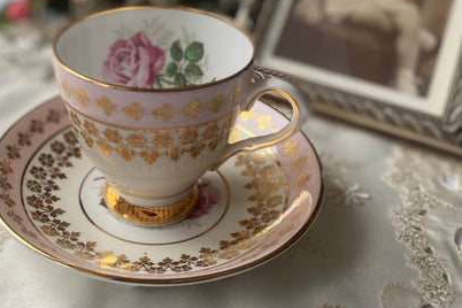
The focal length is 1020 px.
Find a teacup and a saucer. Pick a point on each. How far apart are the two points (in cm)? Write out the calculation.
Teacup: pixel (161, 101), depth ≈ 39.2 cm
Saucer: pixel (152, 253), depth ≈ 40.3 cm
Gap in the image plane ≈ 6.1 cm
Depth gap = 40.3 − 39.2 = 1.1 cm
Straight-line distance = √(gap in the image plane² + depth gap²) = √(6.1² + 1.1²) = 6.2 cm
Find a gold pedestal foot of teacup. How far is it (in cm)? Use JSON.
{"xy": [151, 210], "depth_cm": 42.4}
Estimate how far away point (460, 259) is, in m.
0.41
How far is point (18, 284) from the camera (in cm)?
40.2
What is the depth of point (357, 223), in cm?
43.3
